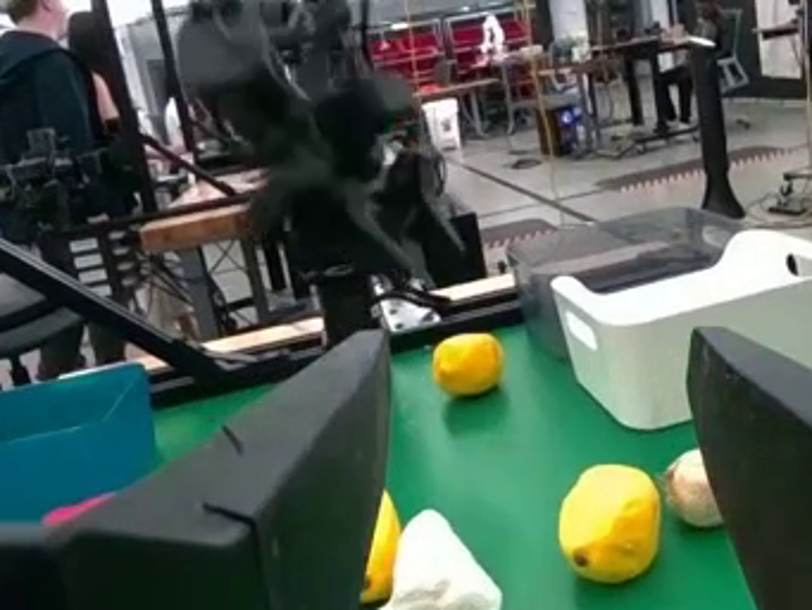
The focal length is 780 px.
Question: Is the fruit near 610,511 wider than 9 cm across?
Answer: No

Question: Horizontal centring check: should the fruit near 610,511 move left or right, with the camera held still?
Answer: left

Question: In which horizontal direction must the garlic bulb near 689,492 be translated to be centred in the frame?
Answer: left

